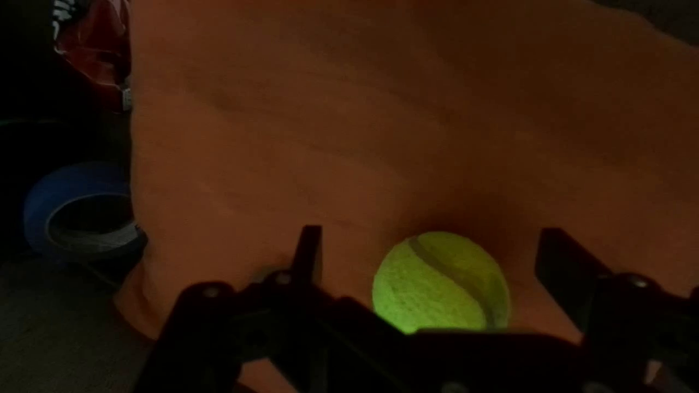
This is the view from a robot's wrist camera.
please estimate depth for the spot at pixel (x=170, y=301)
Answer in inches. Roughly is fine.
11in
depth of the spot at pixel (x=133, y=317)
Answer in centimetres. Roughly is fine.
35cm
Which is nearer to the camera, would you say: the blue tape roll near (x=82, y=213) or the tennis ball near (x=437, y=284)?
The tennis ball
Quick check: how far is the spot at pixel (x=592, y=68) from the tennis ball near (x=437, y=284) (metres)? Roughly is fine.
0.12m
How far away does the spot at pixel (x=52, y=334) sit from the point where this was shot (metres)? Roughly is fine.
0.34m
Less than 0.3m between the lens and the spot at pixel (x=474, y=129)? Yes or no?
Yes
